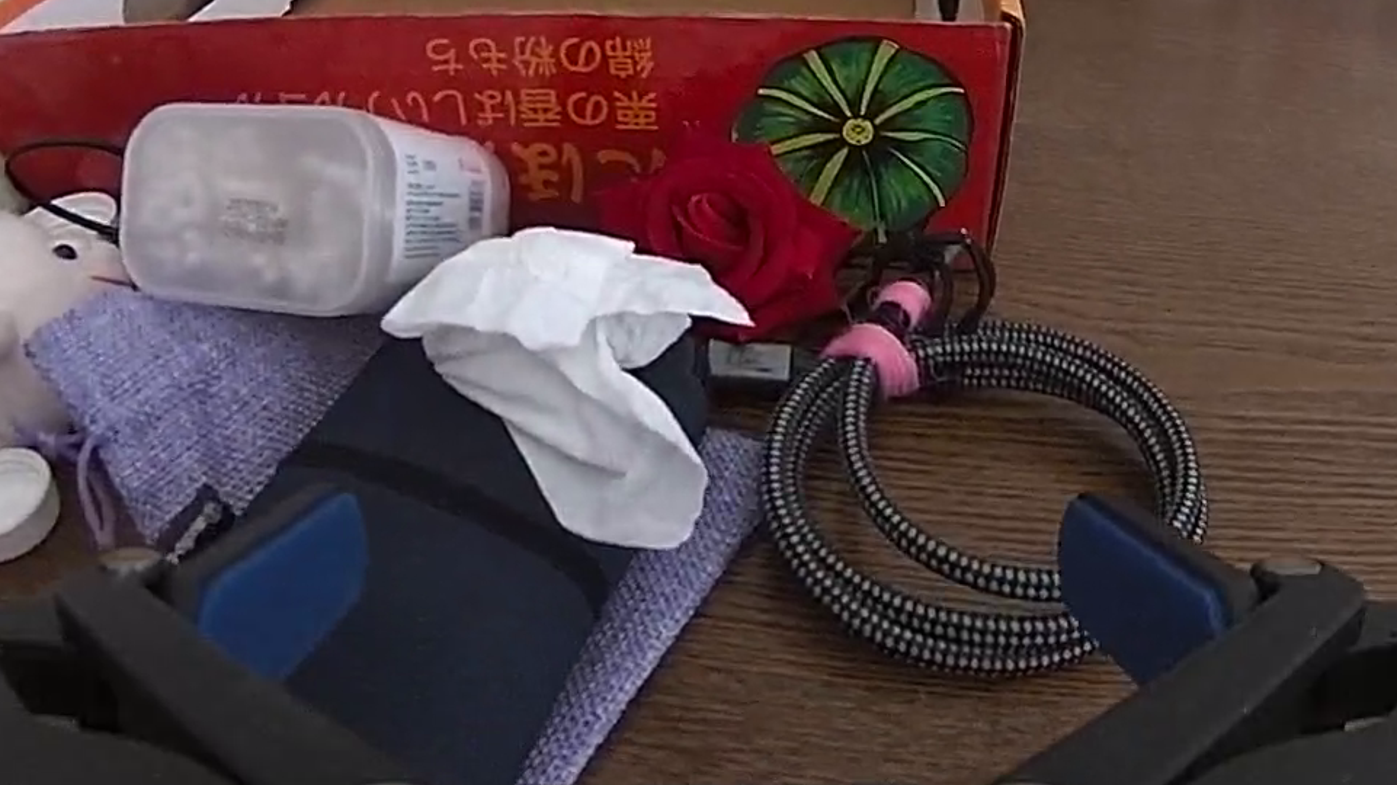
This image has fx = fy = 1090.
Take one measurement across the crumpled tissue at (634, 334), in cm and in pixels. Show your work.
Physical size ≈ 4.8 cm
Edges: (516, 442), (706, 270)
Apparent size = √((706 - 516)² + (442 - 270)²) = 256 px
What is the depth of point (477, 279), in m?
0.200
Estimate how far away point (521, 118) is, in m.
0.281
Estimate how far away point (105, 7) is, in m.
0.367
